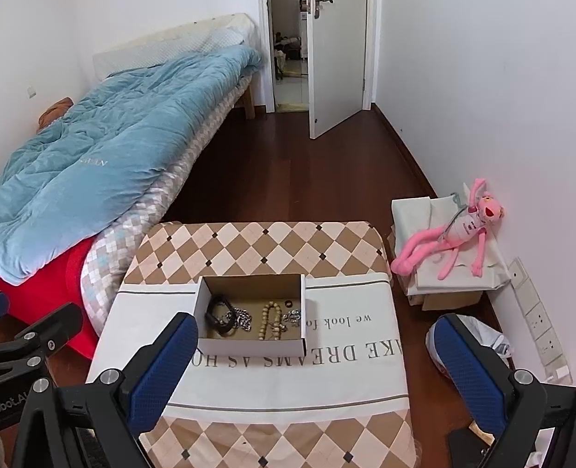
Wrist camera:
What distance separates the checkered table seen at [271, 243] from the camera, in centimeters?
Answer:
approx. 63.5 cm
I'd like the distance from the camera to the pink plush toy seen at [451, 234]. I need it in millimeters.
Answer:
approx. 876 mm
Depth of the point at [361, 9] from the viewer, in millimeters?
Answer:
approx. 1674 mm
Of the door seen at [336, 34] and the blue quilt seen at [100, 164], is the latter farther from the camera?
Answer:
no
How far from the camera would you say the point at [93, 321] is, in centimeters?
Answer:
approx. 56.3 cm
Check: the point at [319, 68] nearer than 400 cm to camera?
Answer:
yes
